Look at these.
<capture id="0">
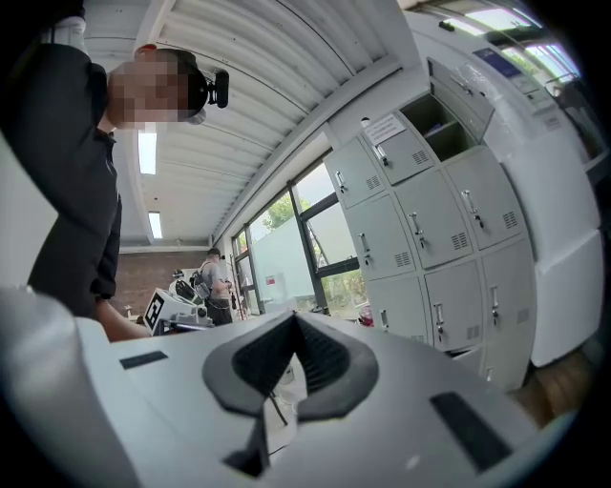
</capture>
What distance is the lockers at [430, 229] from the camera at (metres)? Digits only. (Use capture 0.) 0.55
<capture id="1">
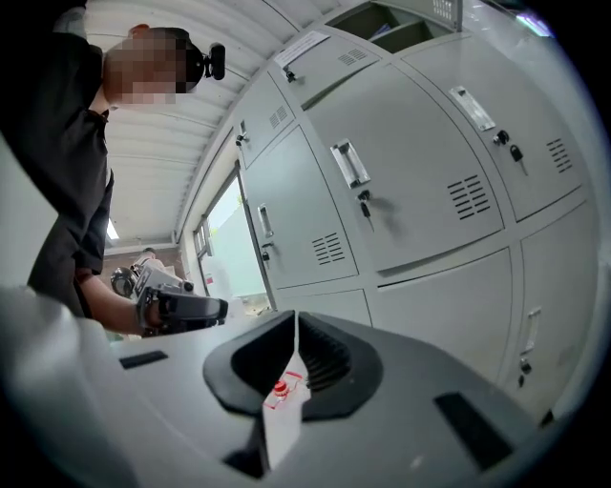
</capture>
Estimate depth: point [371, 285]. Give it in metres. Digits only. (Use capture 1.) 0.27
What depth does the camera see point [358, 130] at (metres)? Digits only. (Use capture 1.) 0.24
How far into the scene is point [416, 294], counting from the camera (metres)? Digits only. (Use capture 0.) 0.59
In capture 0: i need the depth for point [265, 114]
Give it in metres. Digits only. 1.36
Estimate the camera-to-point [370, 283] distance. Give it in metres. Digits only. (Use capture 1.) 0.27
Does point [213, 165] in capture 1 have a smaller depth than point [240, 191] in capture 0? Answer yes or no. yes
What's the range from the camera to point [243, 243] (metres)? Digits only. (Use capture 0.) 3.53
